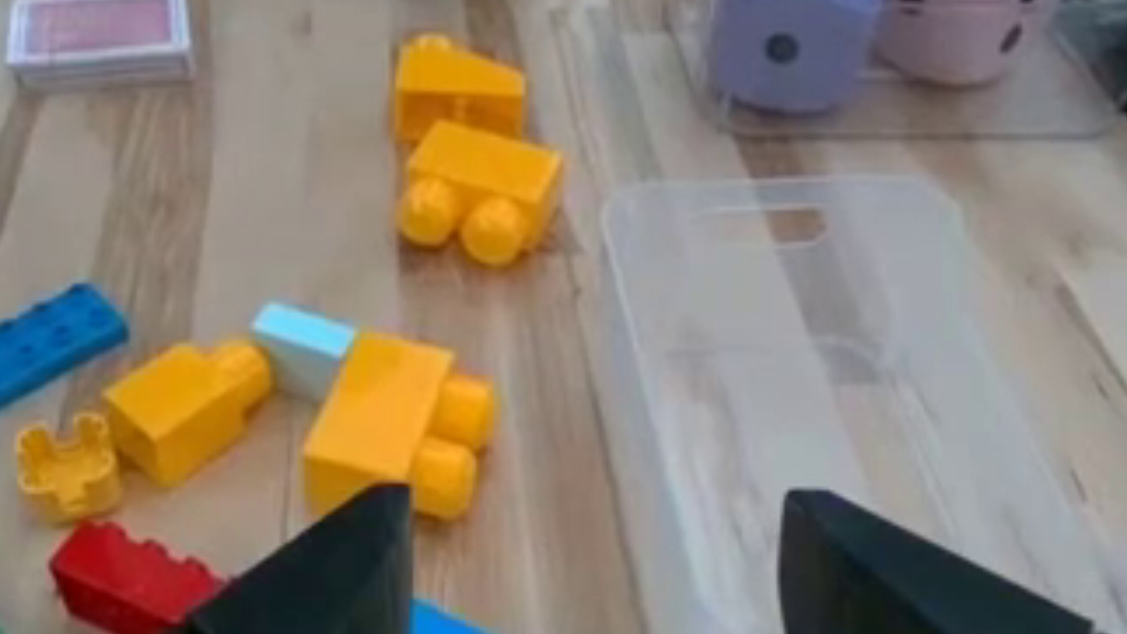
Jaw opening for the yellow brick near (187, 397)? Report lengths in millimetres. Reply in plain English.
Answer:
Something like 43 millimeters.
Estimate how far from the lens the yellow brick near (187, 397) is. Report lengths in millimetres. Reply in plain English.
Answer:
Looks like 413 millimeters.
How much does the yellow brick near (187, 397) measure along its longest side? Report lengths in millimetres. Reply in plain English.
Answer:
Somewhere around 62 millimeters.
